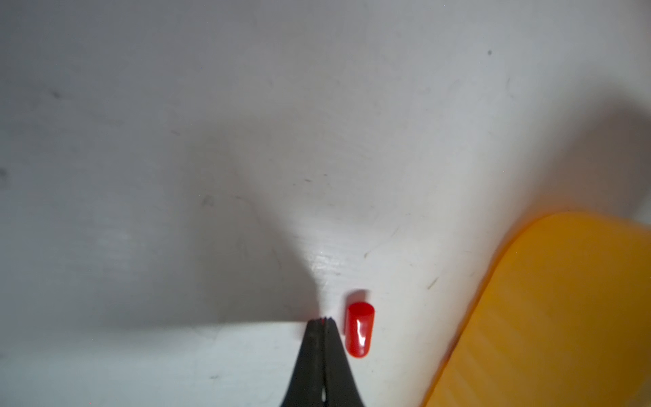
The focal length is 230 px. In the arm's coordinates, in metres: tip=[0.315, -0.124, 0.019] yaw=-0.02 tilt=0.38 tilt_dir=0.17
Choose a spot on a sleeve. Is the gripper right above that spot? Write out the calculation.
Sleeve: pixel (359, 329)
Spot straight below the gripper: (316, 314)
Offset right in the image ≈ 0.017 m
Offset up in the image ≈ -0.008 m
Image right, in the arm's axes = (cos(yaw), sin(yaw)) = (cos(-0.02), sin(-0.02)) = (1.000, -0.020)
Image up, in the arm's axes = (-sin(yaw), cos(yaw)) = (0.020, 1.000)
Move = offset right × image right + offset up × image up = 0.017 × (1.000, -0.020) + (-0.008) × (0.020, 1.000) = (0.017, -0.008) m
Target = tip + move = (0.315, -0.124) + (0.017, -0.008) = (0.332, -0.132) m
Distance to move = √(0.017² + (-0.008)²) = 0.019 m
Lined up (within 0.02 m)? 0.019 < 0.02, so yes
